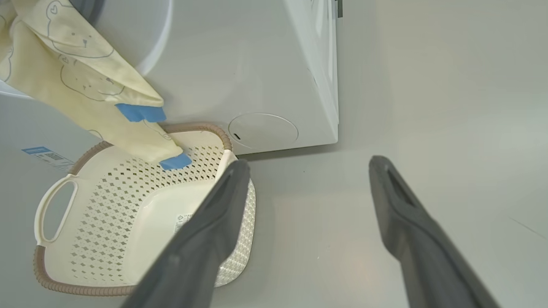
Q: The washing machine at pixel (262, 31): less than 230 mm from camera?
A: No.
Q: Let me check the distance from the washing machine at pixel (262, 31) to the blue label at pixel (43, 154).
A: 534 mm.
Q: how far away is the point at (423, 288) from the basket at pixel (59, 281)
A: 493 mm.
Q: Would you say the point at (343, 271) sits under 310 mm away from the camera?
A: No.
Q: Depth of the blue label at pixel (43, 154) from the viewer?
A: 611 mm.
